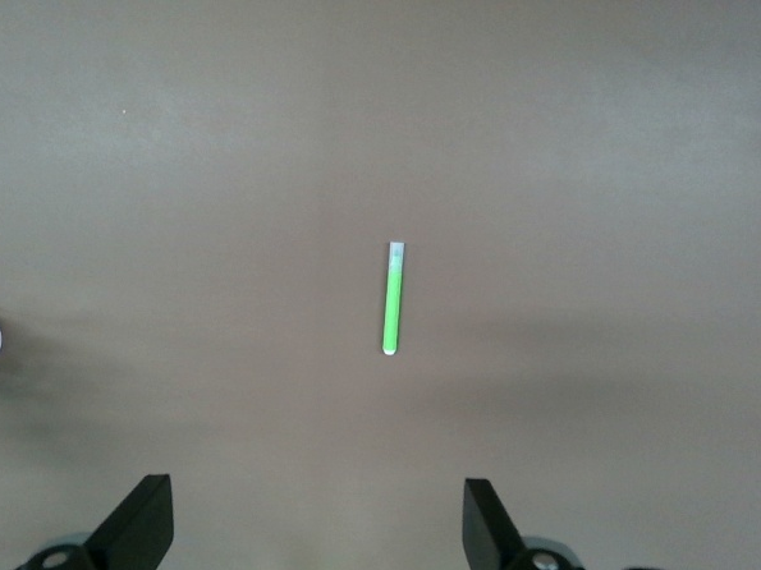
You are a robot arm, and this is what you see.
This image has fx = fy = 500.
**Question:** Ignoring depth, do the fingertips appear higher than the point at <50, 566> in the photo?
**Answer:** Yes.

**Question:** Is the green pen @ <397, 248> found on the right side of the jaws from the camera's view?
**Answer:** Yes.

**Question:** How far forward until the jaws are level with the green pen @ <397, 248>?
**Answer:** 16.4 inches.

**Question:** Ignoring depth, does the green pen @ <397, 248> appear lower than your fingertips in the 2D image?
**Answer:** No.

